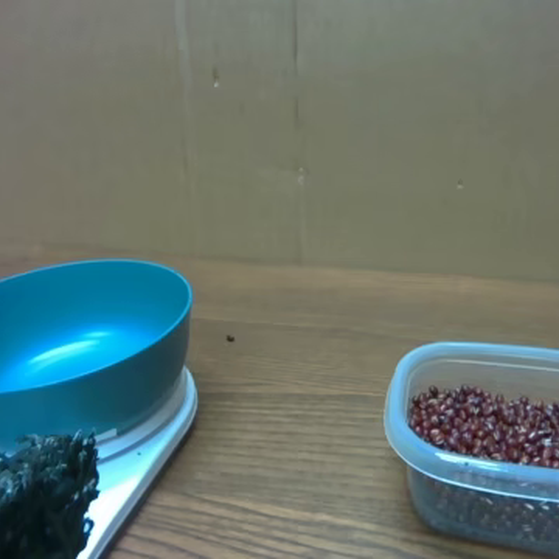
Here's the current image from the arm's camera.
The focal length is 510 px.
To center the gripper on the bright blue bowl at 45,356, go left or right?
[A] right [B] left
B
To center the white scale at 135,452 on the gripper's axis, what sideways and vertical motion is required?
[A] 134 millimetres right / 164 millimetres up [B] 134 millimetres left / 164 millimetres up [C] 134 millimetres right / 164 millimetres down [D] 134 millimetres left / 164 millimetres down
D
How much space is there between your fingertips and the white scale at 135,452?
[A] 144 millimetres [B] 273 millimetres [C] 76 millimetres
B
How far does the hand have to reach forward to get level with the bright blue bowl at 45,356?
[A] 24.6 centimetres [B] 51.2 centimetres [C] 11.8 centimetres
A
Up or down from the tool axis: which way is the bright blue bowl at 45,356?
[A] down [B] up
A
